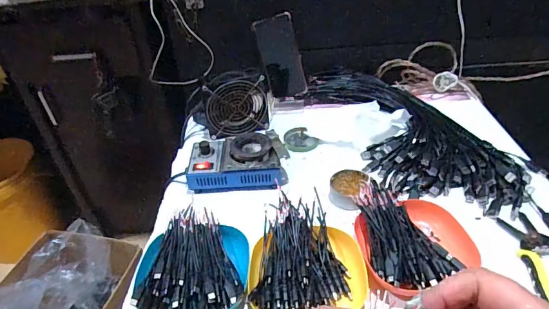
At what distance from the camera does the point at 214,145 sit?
66.2cm

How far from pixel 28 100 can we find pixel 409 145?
33.80 inches

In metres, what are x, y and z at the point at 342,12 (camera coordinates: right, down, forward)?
(0.140, -0.293, 0.815)

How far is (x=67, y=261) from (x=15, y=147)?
1.224 feet

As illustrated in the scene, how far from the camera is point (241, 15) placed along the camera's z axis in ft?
2.59

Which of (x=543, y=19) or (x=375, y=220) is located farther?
(x=543, y=19)

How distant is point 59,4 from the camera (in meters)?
0.78

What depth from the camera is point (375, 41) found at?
32.96 inches

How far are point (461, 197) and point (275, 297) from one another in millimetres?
327

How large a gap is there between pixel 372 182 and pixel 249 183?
0.19 metres

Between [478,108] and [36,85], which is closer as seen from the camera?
[478,108]

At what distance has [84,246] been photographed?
0.92 metres

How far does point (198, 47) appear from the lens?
83.1 cm

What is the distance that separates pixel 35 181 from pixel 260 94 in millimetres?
796

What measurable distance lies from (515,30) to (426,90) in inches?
11.30

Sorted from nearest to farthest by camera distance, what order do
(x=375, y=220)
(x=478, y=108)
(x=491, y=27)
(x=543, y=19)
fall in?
1. (x=375, y=220)
2. (x=478, y=108)
3. (x=543, y=19)
4. (x=491, y=27)

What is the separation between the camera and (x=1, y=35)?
32.44 inches

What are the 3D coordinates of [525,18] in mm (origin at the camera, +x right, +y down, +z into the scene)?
(571, -310, 899)

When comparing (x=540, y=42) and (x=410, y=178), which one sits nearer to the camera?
(x=410, y=178)

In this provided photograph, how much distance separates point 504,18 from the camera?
932mm

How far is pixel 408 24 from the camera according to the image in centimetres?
81.1

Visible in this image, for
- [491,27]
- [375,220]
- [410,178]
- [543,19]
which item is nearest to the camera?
[375,220]

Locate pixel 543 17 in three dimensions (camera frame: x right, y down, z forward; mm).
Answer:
(594, -302, 871)
